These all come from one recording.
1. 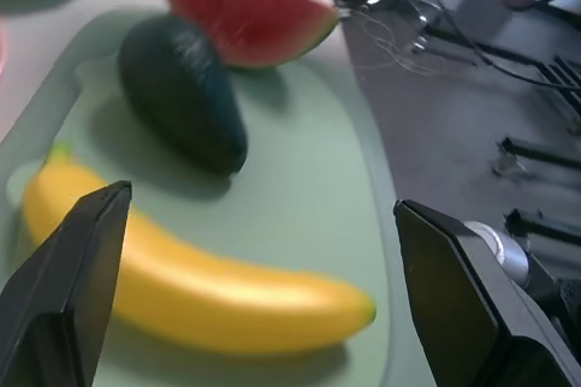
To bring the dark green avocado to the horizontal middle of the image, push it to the right.
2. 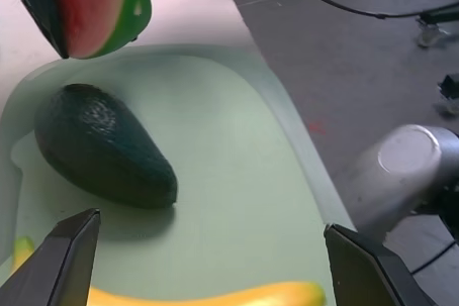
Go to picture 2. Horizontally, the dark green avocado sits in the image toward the left.
